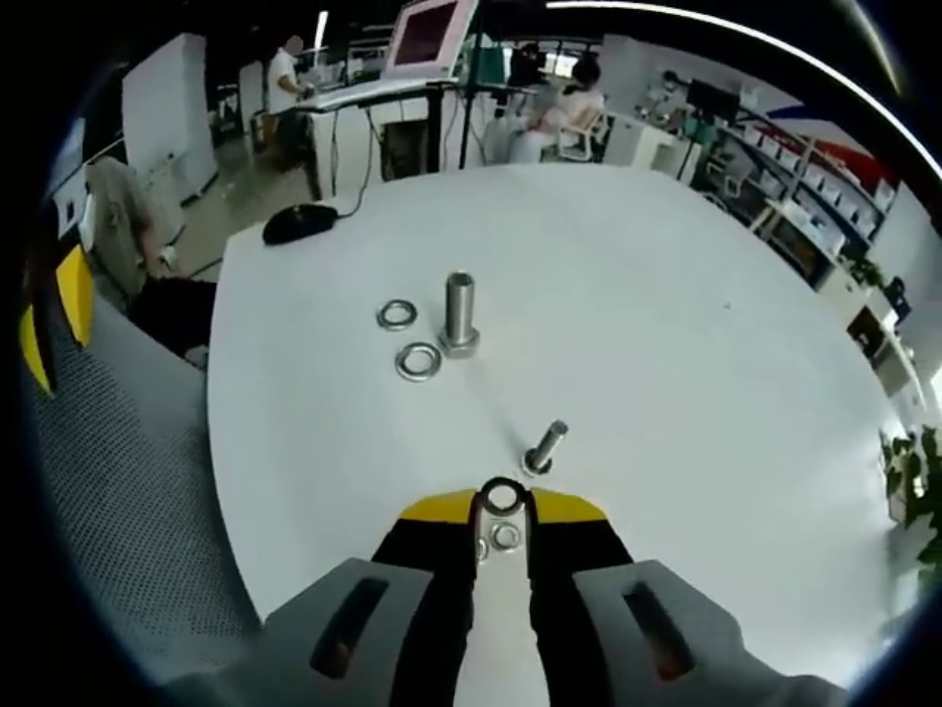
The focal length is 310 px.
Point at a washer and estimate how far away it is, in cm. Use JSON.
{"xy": [414, 374], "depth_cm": 22.7}
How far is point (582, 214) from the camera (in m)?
0.444
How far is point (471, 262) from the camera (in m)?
0.325
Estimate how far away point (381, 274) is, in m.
0.299
